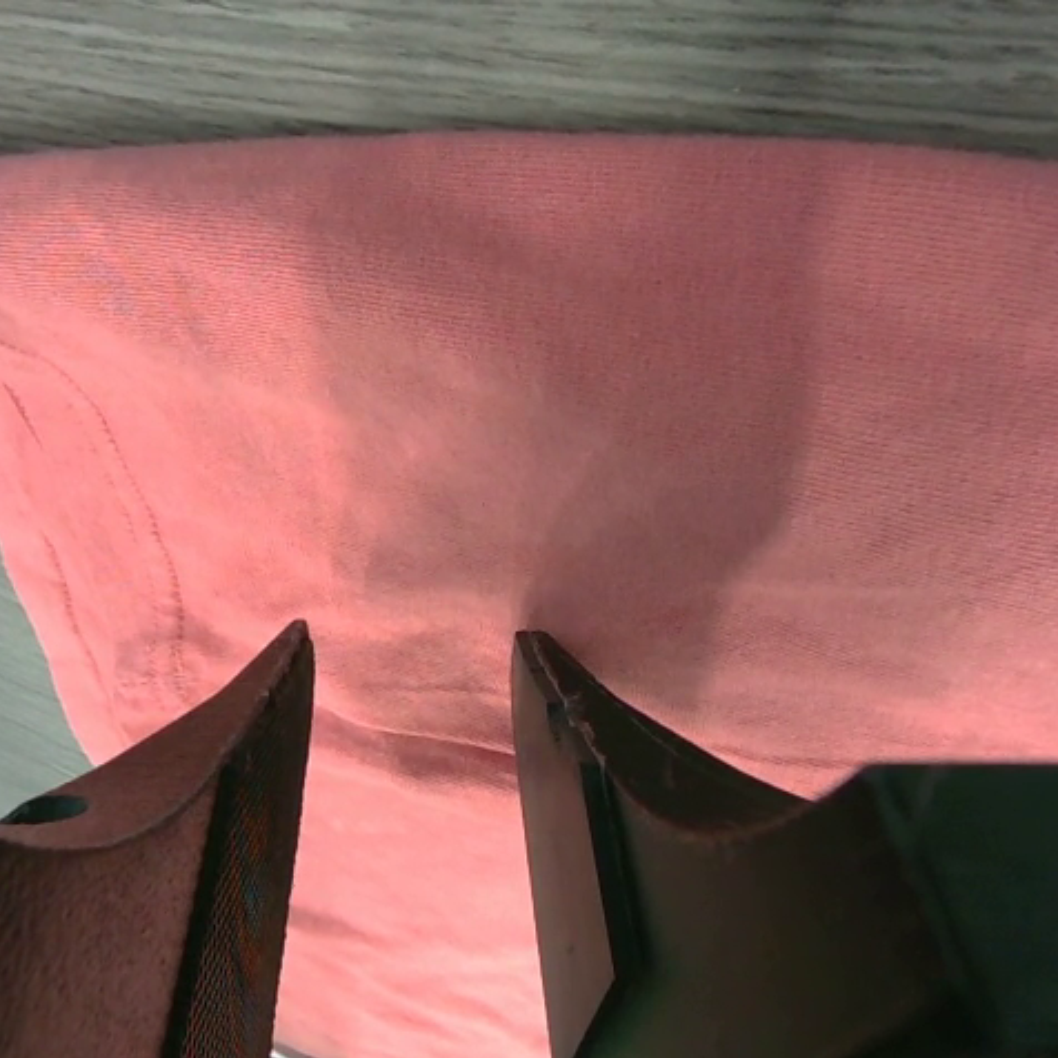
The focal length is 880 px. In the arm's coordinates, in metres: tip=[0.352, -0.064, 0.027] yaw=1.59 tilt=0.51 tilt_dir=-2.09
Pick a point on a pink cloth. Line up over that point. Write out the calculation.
Pink cloth: pixel (774, 421)
Where the gripper would land: (441, 612)
Offset right in the image ≈ 0.047 m
Offset up in the image ≈ 0.054 m
Image right, in the arm's axes = (cos(yaw), sin(yaw)) = (cos(1.59), sin(1.59)) = (-0.019, 1.000)
Image up, in the arm's axes = (-sin(yaw), cos(yaw)) = (-1.000, -0.019)
Move = offset right × image right + offset up × image up = 0.047 × (-0.019, 1.000) + 0.054 × (-1.000, -0.019) = (-0.055, 0.046) m
Target = tip + move = (0.352, -0.064) + (-0.055, 0.046) = (0.297, -0.018) m
Length of the move = √((-0.055)² + 0.046²) = 0.072 m
Already lined up (within 0.02 m)? 0.072 ≥ 0.02, so no
